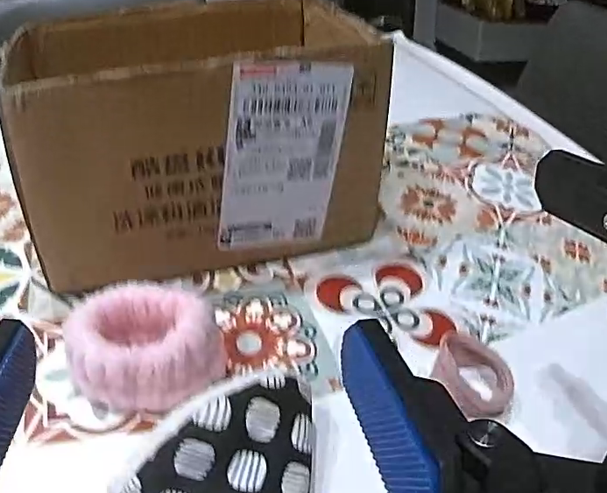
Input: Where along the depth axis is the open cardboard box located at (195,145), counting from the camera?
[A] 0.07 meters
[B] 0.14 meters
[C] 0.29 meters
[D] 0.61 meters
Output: [C] 0.29 meters
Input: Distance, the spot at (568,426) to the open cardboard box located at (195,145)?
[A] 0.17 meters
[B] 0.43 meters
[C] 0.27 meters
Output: [C] 0.27 meters
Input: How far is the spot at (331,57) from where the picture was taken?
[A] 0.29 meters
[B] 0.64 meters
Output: [A] 0.29 meters
